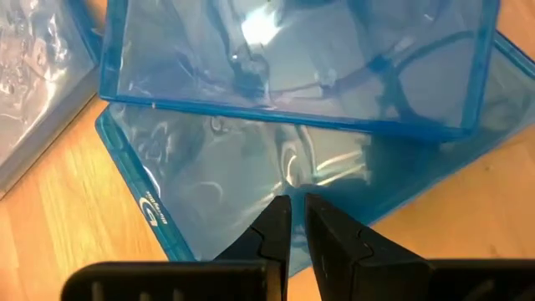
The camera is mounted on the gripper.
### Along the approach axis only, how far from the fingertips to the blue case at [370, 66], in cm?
2.1 cm

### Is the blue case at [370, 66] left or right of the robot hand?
right

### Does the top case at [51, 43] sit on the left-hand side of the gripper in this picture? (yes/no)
yes

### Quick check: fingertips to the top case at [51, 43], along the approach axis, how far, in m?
0.106 m

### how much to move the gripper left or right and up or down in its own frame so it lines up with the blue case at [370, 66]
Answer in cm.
right 3.2 cm; up 5.1 cm

